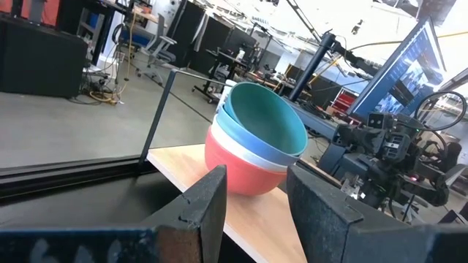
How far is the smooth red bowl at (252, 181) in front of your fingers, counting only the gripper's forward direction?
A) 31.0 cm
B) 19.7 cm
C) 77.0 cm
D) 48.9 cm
B
